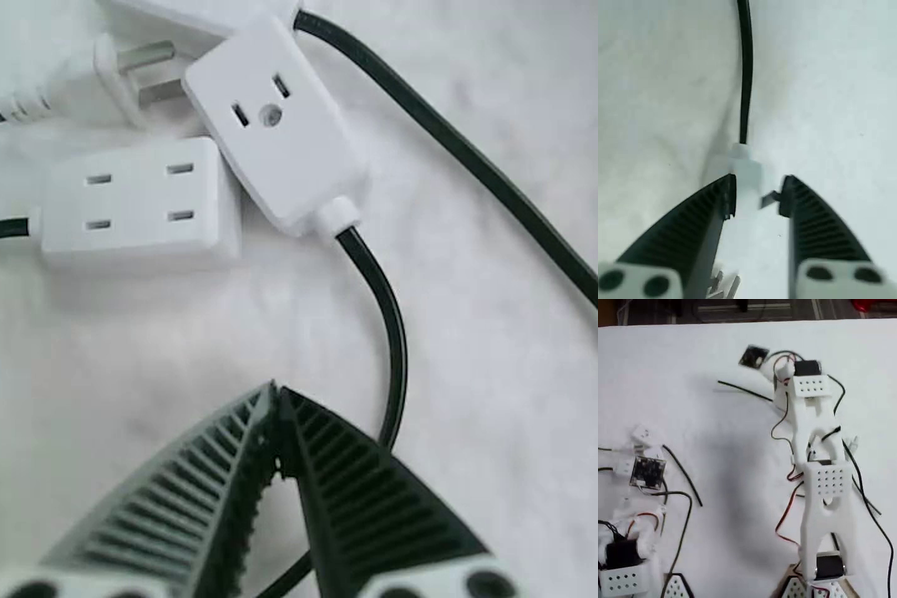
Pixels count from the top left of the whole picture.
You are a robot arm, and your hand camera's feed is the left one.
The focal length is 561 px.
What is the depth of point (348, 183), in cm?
13.2
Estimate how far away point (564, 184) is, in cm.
14.1
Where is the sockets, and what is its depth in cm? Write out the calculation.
Position in the image: (143, 202)
Edges: (41, 203), (238, 197)
Apparent size = sqrt((238 - 41)^2 + (203 - 197)^2) = 197 px
Actual size ≈ 5.0 cm
Depth = focal length * actual size / apparent size = 561 * 5.0 / 197 = 14.2 cm
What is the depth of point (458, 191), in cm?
14.6
